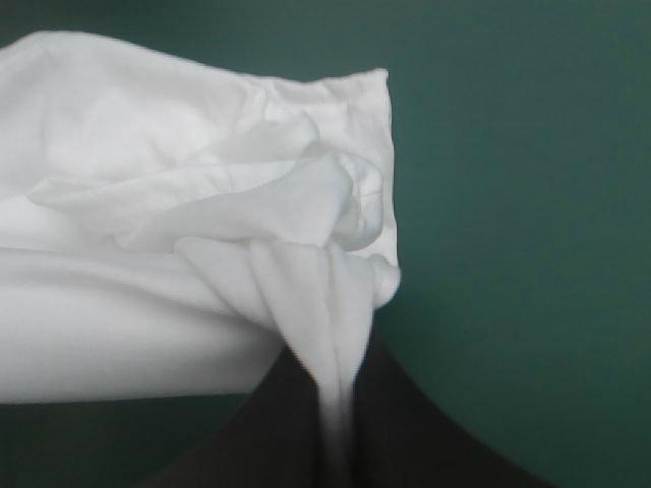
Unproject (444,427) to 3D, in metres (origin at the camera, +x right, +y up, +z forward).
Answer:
(0.017, -0.030, 0.073)

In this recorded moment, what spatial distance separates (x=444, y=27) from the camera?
259 millimetres

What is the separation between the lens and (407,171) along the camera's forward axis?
256 mm

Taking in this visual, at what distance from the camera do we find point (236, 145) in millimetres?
248

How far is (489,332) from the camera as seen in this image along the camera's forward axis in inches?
9.86

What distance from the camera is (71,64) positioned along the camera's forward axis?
0.830 feet

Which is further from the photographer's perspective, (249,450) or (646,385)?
(646,385)

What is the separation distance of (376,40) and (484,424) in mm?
200

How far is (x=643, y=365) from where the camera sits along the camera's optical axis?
246 mm

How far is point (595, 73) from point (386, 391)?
0.772 ft

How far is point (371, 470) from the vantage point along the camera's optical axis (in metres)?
0.062

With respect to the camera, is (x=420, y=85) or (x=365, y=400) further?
(x=420, y=85)

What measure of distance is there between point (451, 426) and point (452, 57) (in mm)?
221

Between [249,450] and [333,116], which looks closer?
[249,450]

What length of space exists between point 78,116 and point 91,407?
0.145 metres

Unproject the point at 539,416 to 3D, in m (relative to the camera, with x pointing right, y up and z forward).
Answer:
(0.105, -0.096, 0.247)

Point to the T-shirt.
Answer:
[306, 296]

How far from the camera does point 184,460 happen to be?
6.6 centimetres
